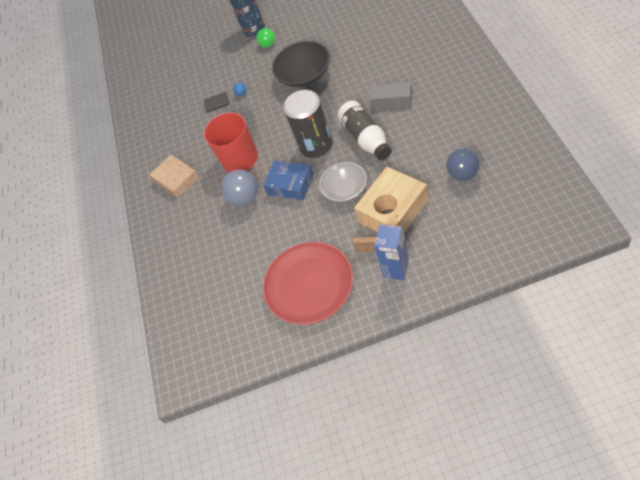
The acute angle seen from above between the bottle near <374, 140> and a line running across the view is 61°.
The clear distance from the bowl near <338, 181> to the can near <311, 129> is 4.6 cm.
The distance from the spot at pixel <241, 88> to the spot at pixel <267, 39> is 13.9 cm.
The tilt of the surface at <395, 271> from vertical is 0°.
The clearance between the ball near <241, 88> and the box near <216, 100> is 1.7 cm.
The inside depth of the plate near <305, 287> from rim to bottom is 1.5 cm.
